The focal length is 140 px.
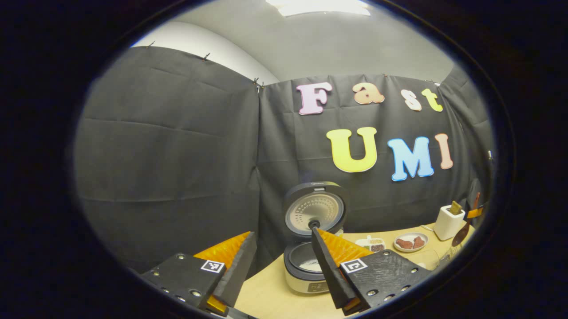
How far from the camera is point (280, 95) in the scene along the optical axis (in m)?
1.144

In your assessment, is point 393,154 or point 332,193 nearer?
point 332,193

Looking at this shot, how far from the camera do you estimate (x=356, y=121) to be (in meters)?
0.879

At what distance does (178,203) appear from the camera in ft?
1.694

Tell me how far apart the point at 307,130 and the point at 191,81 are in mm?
914

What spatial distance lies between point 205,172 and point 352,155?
90.6cm

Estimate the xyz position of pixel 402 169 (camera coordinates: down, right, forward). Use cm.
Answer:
(6.8, 79.6, 70.2)

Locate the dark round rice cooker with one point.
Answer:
(306, 268)

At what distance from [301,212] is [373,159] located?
0.656 metres

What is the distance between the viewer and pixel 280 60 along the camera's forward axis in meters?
2.155

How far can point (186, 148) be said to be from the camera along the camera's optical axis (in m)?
0.614

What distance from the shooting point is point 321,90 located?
3.323 feet

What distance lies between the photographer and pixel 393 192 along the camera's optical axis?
707mm

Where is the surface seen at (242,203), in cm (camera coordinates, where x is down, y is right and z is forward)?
(32.4, -27.7, 87.1)

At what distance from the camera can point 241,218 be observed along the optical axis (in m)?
0.830

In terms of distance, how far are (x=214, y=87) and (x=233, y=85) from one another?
216 millimetres

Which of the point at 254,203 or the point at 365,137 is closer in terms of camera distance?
the point at 365,137

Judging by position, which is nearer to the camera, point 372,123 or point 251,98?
point 372,123
